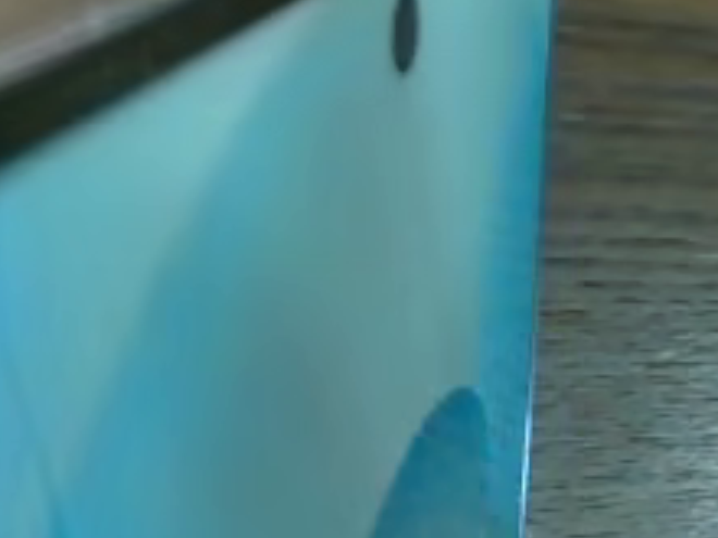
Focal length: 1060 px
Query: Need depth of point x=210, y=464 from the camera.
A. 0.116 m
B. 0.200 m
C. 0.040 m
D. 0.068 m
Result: D
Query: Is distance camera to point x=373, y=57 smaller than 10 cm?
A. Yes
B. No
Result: A
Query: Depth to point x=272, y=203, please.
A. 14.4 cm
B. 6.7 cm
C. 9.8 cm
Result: B
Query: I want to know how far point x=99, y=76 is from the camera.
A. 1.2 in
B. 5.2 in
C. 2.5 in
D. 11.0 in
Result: C
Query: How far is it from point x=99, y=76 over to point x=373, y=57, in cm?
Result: 1.8 cm
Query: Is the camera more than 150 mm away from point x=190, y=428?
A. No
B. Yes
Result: A
